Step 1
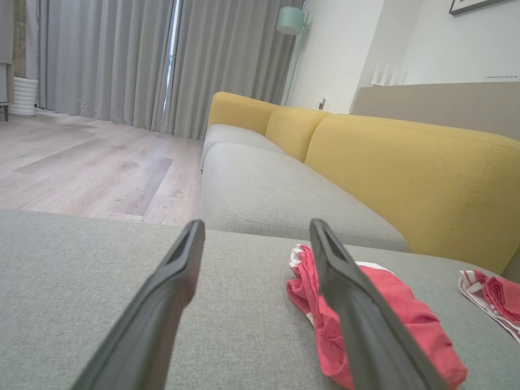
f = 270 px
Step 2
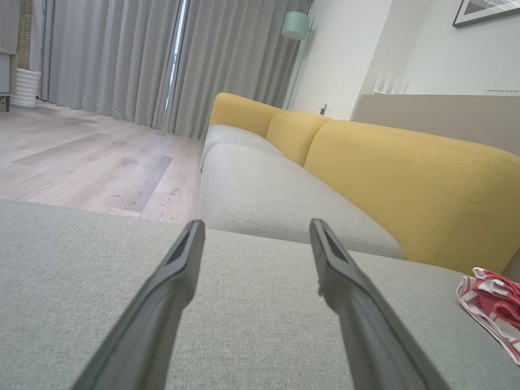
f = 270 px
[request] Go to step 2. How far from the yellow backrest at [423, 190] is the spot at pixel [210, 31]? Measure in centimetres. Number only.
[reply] 333
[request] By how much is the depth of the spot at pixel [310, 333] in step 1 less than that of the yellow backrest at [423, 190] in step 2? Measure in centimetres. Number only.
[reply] 56
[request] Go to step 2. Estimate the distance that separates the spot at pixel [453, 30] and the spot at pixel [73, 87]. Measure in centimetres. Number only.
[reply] 377
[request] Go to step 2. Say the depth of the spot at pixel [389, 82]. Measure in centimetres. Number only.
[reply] 183
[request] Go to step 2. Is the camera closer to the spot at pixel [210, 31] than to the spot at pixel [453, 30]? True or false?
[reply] false
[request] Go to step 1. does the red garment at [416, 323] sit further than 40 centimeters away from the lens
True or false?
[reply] false
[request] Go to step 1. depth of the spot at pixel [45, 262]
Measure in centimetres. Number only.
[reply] 27
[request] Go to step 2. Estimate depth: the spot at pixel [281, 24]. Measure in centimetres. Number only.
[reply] 337
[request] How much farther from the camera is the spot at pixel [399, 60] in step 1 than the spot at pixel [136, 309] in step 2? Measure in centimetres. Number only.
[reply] 177
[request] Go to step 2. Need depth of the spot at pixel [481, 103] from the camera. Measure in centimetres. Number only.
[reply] 101
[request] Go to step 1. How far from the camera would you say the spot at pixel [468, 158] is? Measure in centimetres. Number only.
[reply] 71
